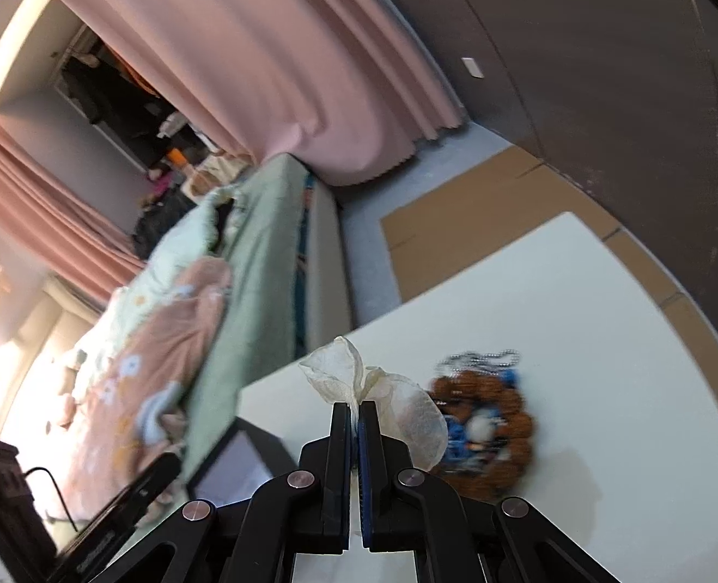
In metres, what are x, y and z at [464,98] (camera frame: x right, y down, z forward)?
(0.507, -0.942, 1.371)

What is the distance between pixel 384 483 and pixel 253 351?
0.48 meters

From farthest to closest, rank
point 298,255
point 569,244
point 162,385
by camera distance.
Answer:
point 298,255
point 162,385
point 569,244

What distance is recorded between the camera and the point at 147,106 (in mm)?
1819

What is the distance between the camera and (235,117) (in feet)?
4.32

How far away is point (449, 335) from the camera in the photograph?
0.28 meters

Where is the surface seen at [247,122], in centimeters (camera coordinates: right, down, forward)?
(-50.4, -79.6, 135.5)

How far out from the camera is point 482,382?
0.686ft

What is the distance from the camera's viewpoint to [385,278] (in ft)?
3.77

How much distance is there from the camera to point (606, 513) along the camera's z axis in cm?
12.2

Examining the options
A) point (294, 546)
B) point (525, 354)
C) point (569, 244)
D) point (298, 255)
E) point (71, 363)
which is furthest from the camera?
point (71, 363)

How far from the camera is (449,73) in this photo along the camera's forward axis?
1.31 meters

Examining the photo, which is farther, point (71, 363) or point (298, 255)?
point (71, 363)

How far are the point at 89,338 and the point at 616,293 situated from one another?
1.90 metres

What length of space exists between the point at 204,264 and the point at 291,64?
1.04 metres

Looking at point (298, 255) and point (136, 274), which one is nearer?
point (298, 255)

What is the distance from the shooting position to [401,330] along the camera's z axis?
320mm

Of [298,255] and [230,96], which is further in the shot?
[230,96]

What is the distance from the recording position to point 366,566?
0.18 meters

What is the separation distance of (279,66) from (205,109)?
0.39 meters

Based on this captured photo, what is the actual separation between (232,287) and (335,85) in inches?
42.60

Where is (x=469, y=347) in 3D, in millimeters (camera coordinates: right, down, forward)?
(90, 44, 262)

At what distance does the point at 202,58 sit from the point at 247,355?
1.42 m
